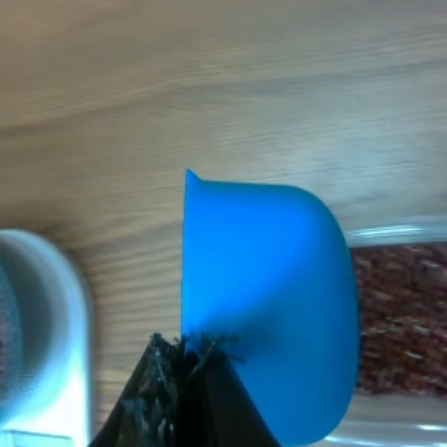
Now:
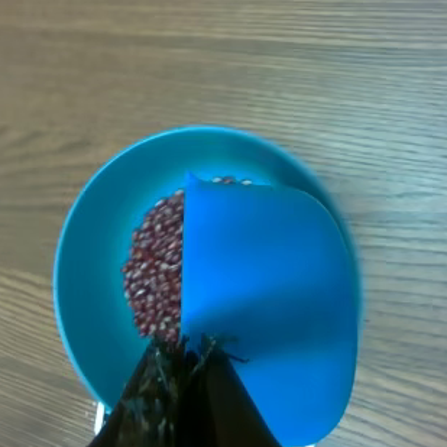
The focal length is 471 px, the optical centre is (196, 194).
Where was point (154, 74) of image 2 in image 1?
out of view
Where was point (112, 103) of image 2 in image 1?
out of view
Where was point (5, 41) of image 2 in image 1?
out of view
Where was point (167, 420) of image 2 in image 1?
on the gripper
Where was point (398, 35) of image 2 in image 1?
[93, 99]
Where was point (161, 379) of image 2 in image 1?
on the gripper
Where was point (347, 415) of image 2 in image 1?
hidden
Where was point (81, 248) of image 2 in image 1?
out of view
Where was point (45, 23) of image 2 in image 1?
out of view
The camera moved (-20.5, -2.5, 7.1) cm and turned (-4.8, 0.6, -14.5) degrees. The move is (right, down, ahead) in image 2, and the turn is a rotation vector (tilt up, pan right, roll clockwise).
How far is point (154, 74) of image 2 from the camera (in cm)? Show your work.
In image 1: out of view, so can't triangulate
Depth ≈ 37.4 cm
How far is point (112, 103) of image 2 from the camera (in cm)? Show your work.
In image 1: out of view, so can't triangulate
Depth ≈ 38.2 cm
